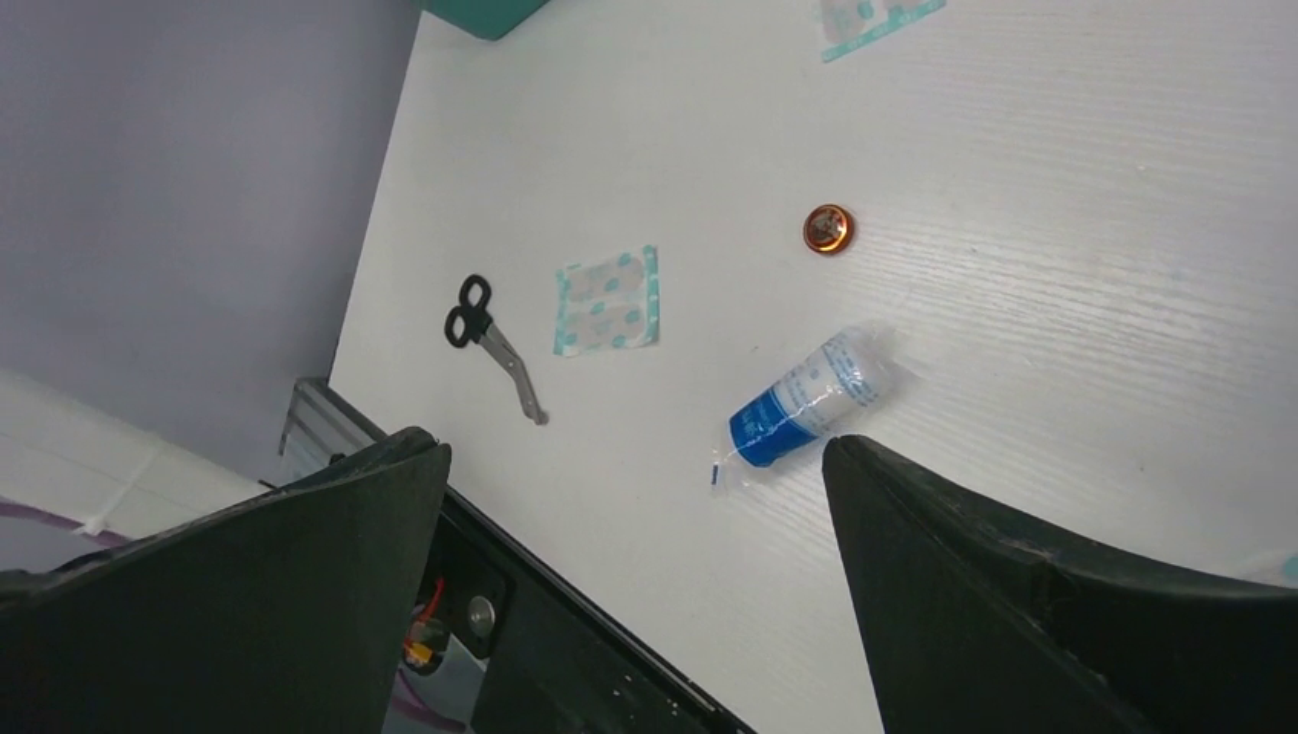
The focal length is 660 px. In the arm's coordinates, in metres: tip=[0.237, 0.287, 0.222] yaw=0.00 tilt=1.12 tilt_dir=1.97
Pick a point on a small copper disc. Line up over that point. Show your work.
Small copper disc: pixel (827, 228)
Spot straight below the gripper: (919, 441)
Gap right in the image ~ -0.039 m
Gap up in the image ~ 0.110 m
Image right, in the arm's axes = (cos(yaw), sin(yaw)) = (cos(0.00), sin(0.00)) = (1.000, 0.000)
Image up, in the arm's axes = (-sin(yaw), cos(yaw)) = (0.000, 1.000)
Move = gap right * image right + gap up * image up = -0.039 * (1.000, 0.000) + 0.110 * (0.000, 1.000) = (-0.039, 0.110) m
Target = tip + move = (0.237, 0.287) + (-0.039, 0.110) = (0.198, 0.397) m
Distance to move = sqrt((-0.039)**2 + 0.110**2) = 0.117 m
Lined up before moving (within 0.02 m)? 0.117 >= 0.02, so no
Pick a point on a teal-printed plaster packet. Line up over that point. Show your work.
Teal-printed plaster packet: pixel (606, 289)
Spot straight below the gripper: (919, 441)
Gap right in the image ~ -0.199 m
Gap up in the image ~ 0.100 m
Image right, in the arm's axes = (cos(yaw), sin(yaw)) = (cos(0.00), sin(0.00)) = (1.000, 0.000)
Image up, in the arm's axes = (-sin(yaw), cos(yaw)) = (0.000, 1.000)
Move = gap right * image right + gap up * image up = -0.199 * (1.000, 0.000) + 0.100 * (0.000, 1.000) = (-0.199, 0.100) m
Target = tip + move = (0.237, 0.287) + (-0.199, 0.100) = (0.038, 0.387) m
Distance to move = sqrt((-0.199)**2 + 0.100**2) = 0.223 m
Lined up before moving (within 0.02 m)? 0.223 >= 0.02, so no
